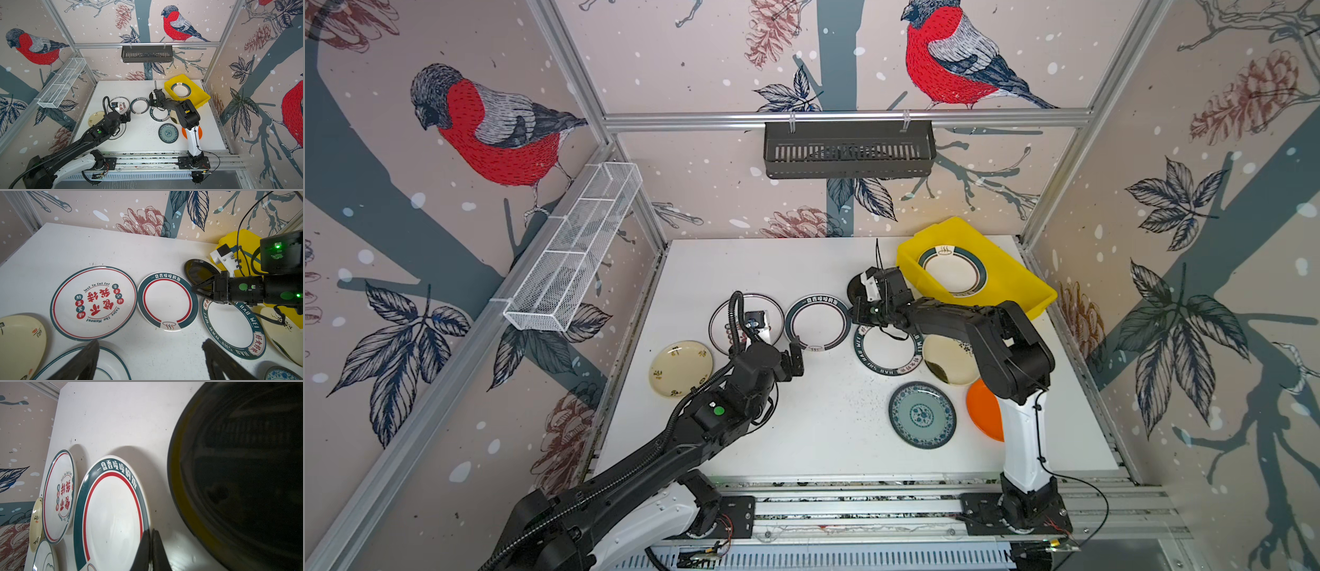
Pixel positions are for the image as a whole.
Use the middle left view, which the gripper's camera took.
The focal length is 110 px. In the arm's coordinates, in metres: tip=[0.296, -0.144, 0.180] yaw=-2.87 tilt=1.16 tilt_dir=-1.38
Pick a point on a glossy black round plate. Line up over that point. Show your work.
Glossy black round plate: at (198, 271)
Where the gripper would land: (135, 363)
Offset right in the image ≈ 0.226 m
Offset up in the image ≈ 0.279 m
Image right, in the arm's axes = (cos(yaw), sin(yaw)) = (cos(-2.87), sin(-2.87)) = (-0.963, -0.268)
Image up, in the arm's axes = (-sin(yaw), cos(yaw)) = (0.268, -0.963)
Move = offset right × image right + offset up × image up = 0.226 × (-0.963, -0.268) + 0.279 × (0.268, -0.963) = (-0.143, -0.329) m
New position = tip + move = (0.296, -0.144) + (-0.143, -0.329) = (0.153, -0.473) m
Length of the move = √((-0.143)² + (-0.329)²) = 0.359 m
Lined up before the move (within 0.02 m)? 0.359 ≥ 0.02, so no
